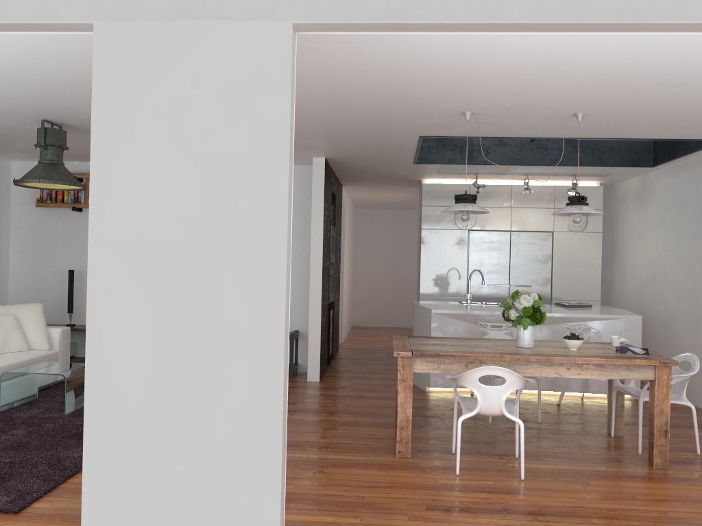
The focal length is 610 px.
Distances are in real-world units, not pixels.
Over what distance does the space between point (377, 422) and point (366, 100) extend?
2.62 m

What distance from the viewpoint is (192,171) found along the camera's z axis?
93.3 inches

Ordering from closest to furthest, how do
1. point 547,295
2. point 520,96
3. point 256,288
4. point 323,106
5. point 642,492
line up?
1. point 256,288
2. point 642,492
3. point 520,96
4. point 323,106
5. point 547,295

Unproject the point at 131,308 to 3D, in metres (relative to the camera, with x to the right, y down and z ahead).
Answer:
(-0.86, 0.18, 2.38)

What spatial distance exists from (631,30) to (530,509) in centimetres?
248

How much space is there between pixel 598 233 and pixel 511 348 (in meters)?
4.32

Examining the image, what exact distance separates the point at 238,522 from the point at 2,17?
2272 millimetres

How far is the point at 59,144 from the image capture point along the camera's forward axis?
5284 millimetres

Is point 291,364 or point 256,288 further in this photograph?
point 291,364

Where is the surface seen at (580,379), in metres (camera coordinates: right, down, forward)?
(2.36, 1.20, 6.26)

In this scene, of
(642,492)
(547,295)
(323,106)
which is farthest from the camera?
(547,295)

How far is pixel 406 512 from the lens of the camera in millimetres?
3267

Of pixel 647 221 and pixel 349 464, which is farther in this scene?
pixel 647 221

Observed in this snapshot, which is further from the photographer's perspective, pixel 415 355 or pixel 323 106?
pixel 323 106

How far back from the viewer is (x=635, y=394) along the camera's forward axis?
14.9 feet

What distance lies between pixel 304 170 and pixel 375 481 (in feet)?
14.6

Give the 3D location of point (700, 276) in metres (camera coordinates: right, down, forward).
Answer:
(3.45, 0.13, 6.00)

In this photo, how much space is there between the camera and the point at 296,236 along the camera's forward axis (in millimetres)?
7366

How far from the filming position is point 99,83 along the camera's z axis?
2394mm

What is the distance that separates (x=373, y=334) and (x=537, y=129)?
687 cm

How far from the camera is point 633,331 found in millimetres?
6193

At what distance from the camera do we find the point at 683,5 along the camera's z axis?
2.35m

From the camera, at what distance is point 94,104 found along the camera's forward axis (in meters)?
2.40
